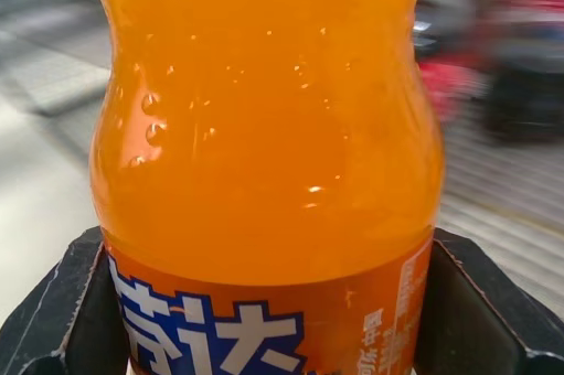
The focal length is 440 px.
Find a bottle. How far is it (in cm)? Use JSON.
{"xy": [276, 274], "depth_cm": 5.7}
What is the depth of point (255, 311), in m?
0.06
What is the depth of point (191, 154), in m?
0.06
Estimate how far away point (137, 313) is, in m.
0.07
